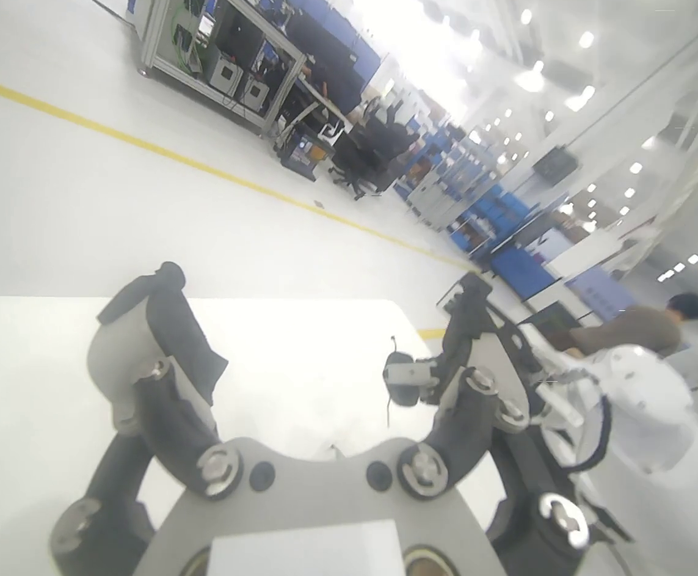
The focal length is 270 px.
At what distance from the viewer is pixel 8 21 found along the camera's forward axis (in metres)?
1.49

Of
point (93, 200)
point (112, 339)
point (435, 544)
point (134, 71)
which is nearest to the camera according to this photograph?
point (435, 544)

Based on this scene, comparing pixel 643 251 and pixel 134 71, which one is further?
pixel 643 251

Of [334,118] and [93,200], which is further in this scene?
[334,118]

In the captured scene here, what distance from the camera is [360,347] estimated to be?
648 mm

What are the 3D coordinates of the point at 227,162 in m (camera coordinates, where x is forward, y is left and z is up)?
(2.154, 1.020, 1.044)

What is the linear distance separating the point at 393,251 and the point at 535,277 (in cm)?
395.9

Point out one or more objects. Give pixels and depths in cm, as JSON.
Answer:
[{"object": "white label", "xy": [300, 564], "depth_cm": 4.7}]

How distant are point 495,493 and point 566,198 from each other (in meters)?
6.63

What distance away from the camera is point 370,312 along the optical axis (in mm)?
782

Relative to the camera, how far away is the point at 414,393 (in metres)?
0.31

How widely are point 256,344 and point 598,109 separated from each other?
280.61 inches

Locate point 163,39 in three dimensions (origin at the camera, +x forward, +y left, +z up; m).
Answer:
(2.121, 1.568, 2.092)

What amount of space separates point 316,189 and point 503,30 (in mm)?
4882

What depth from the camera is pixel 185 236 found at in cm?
138.1

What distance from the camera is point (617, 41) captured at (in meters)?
4.35

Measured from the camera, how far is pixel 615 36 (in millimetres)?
4322

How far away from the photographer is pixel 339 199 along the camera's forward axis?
3391 mm
